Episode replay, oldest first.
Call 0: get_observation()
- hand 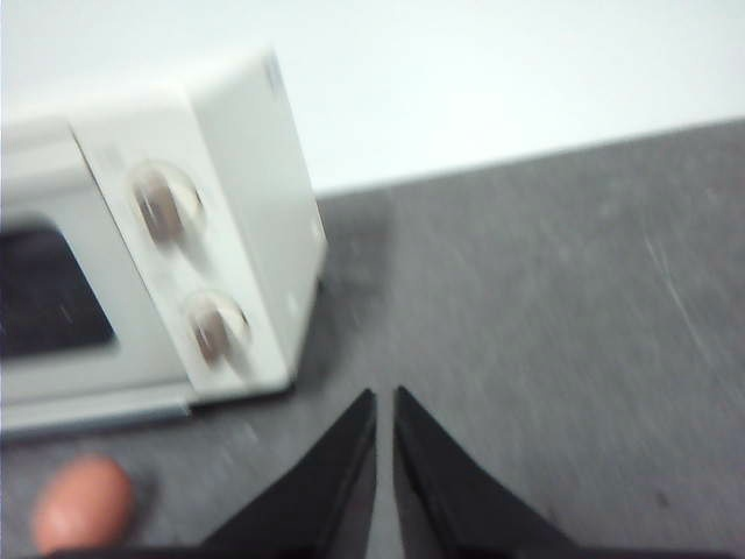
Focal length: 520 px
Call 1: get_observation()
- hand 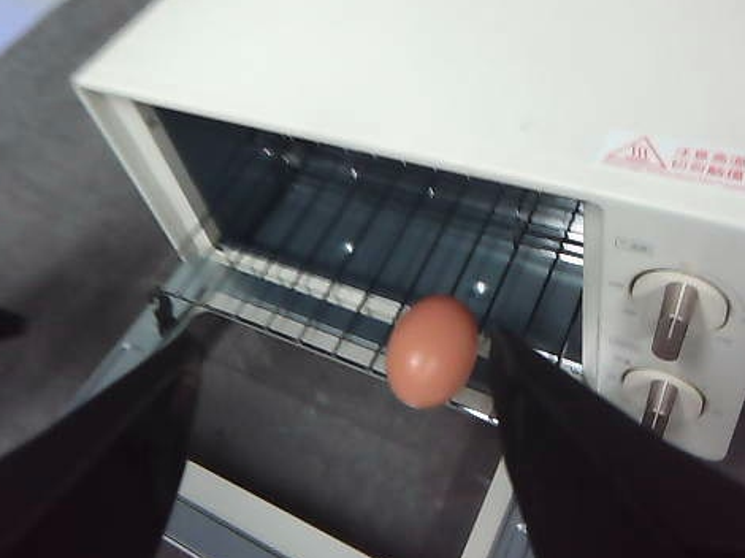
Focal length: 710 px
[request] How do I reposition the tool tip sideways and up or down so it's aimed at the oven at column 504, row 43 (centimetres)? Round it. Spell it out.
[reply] Right: eight centimetres, up: one centimetre
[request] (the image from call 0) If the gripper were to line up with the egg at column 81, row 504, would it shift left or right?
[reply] Left
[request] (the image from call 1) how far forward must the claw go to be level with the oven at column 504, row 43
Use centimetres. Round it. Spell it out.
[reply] Twenty-four centimetres
